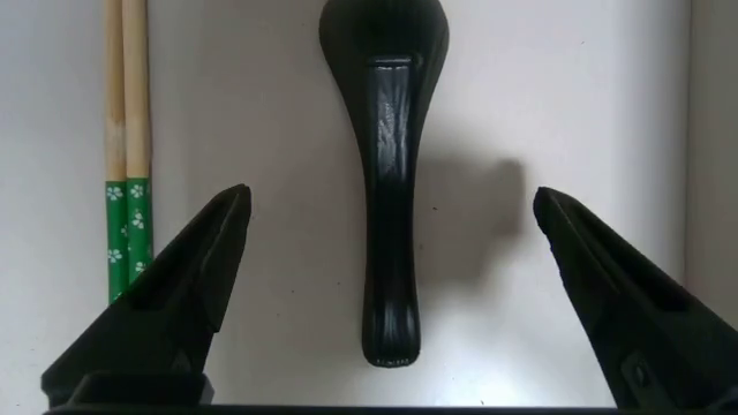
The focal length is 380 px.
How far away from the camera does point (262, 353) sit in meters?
0.162

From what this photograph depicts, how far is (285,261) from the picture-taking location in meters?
0.158

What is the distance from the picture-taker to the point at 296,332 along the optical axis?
161 mm

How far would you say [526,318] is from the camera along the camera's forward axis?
6.31 inches

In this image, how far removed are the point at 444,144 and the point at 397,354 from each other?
0.085 metres

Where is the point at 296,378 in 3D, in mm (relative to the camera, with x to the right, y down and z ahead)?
(-31, 76, 163)

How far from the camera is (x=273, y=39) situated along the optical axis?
14.9 centimetres

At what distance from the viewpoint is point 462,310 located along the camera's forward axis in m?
0.160

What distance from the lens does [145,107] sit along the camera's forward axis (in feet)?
0.498

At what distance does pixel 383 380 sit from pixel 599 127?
14.2 cm

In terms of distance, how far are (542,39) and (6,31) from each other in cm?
21.6

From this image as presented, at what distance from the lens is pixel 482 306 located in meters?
0.160

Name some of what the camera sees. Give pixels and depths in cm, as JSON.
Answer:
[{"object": "glossy black soup spoon", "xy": [386, 288], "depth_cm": 13.9}, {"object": "open white drawer", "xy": [577, 92], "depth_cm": 15.3}]

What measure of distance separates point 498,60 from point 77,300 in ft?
0.664

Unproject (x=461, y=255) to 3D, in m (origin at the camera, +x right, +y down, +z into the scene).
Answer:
(0.039, 0.021, 0.157)
